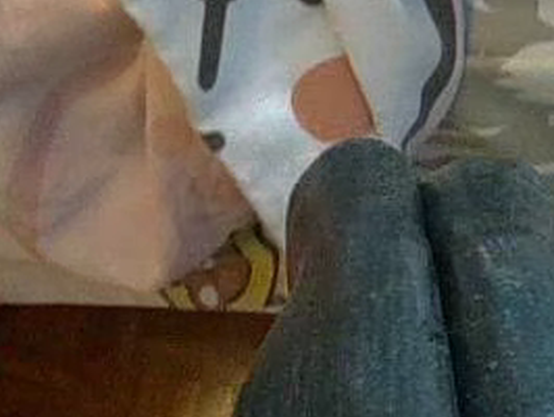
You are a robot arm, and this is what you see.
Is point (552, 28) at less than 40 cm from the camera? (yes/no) yes
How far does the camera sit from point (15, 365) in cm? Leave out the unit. 64.3
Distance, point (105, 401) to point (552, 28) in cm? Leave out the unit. 47.8
